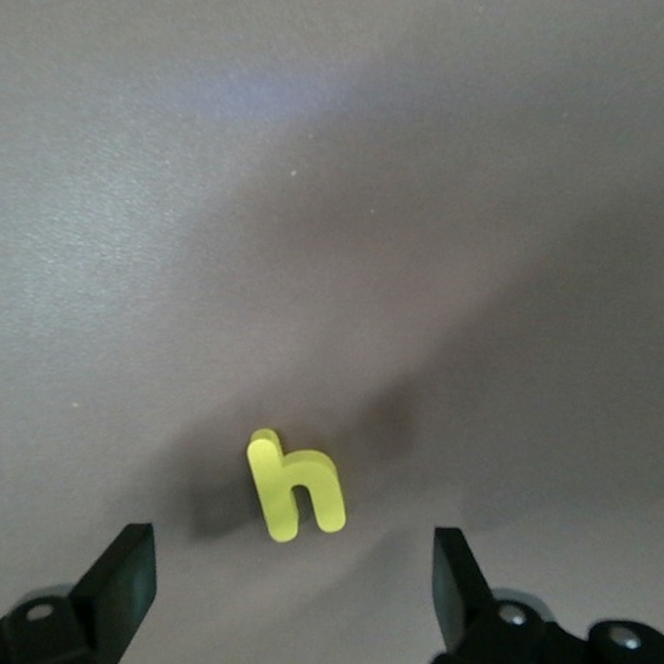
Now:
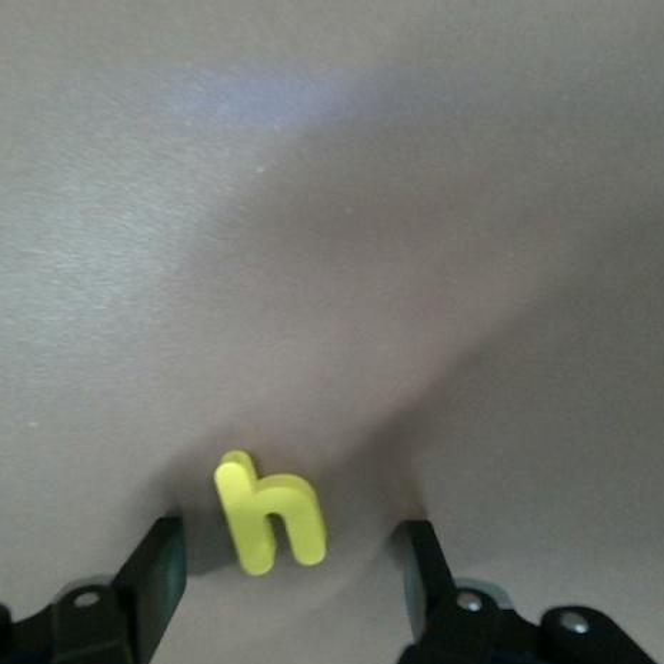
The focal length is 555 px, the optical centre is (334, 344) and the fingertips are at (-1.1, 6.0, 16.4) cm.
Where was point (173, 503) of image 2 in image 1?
[197, 471]
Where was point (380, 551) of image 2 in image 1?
[394, 517]
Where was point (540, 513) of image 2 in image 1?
[535, 484]
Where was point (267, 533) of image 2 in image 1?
[293, 503]
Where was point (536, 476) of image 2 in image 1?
[531, 450]
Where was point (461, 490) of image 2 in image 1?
[466, 463]
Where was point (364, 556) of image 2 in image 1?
[380, 521]
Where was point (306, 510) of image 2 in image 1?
[330, 483]
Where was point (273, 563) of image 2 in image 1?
[297, 530]
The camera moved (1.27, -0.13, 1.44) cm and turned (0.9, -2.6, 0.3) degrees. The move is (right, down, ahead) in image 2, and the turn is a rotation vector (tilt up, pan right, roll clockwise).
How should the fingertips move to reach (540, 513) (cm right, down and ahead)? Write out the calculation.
In image 1: (535, 484)
Lens distortion: small
With the camera's turn undone = (535, 484) rotated by (-0.9, 2.6, -0.3) degrees = (566, 495)
Shift in x = 566 − 540 = 26 px
Pixels from centre = 566 − 334 = 232 px
Depth = (focal length × move right − pixels from centre × move ahead) ÷ shift = (555 × 1.27 − 232 × 1.44) ÷ 26 = (704.85 − 334.08) ÷ 26 = 370.77 ÷ 26 = 14.3 cm
Right of the camera = (x − centre x) × depth ÷ focal length = (540 − 334) × 14.3 ÷ 555 = 5.3 cm
Down from the camera = (y − centre y) × depth ÷ focal length = (513 − 344) × 14.3 ÷ 555 = 4.4 cm
From the fingertips = (right, down, depth) − fingertips = (5.3, 4.4, 14.3) − (-1.1, 6.0, 16.4) = (6.4, -1.6, -2.1) cm
Between the fingers? no
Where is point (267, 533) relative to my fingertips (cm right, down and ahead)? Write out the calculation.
In image 1: (293, 503)
Lens distortion: small
With the camera's turn undone = (293, 503) rotated by (-0.9, 2.6, -0.3) degrees = (319, 512)
Shift in x = 319 − 267 = 52 px
Pixels from centre = 319 − 334 = -15 px
Depth = (focal length × move right − pixels from centre × move ahead) ÷ shift = (555 × 1.27 − (-15) × 1.44) ÷ 52 = (704.85 − (-21.6)) ÷ 52 = 726.45 ÷ 52 = 14.0 cm
Right of the camera = (x − centre x) × depth ÷ focal length = (267 − 334) × 14.0 ÷ 555 = -1.7 cm
Down from the camera = (y − centre y) × depth ÷ focal length = (533 − 344) × 14.0 ÷ 555 = 4.8 cm
From the fingertips = (right, down, depth) − fingertips = (-1.7, 4.8, 14.0) − (-1.1, 6.0, 16.4) = (-0.6, -1.2, -2.4) cm
Between the fingers? maybe
